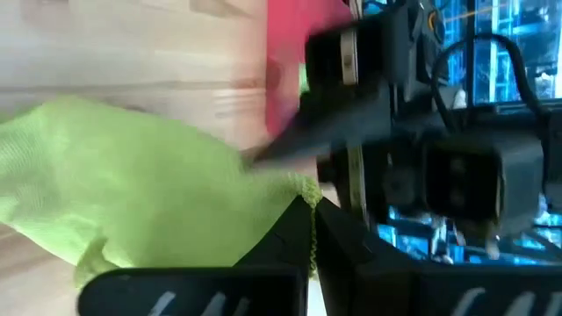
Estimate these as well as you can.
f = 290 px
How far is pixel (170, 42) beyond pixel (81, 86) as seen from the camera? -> approx. 6.8 centimetres
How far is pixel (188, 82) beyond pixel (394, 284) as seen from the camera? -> approx. 30.0 centimetres
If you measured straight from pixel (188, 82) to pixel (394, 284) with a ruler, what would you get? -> approx. 34.5 centimetres
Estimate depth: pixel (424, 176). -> approx. 16.8 centimetres
